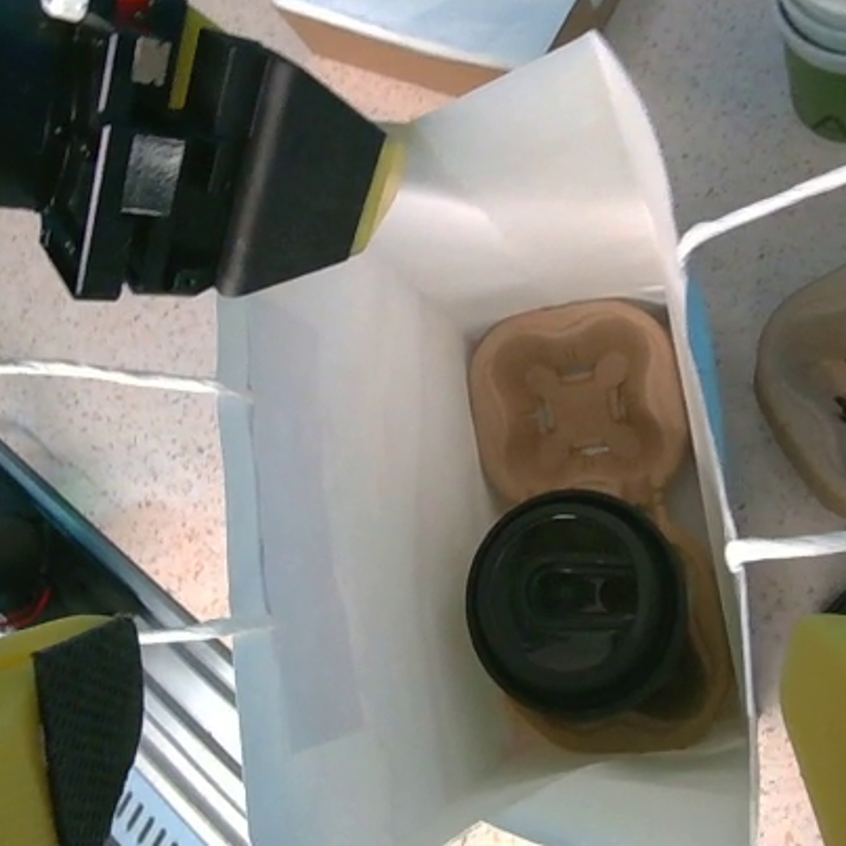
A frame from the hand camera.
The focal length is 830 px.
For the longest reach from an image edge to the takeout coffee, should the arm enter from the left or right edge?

left

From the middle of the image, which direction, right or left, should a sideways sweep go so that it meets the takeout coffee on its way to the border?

right

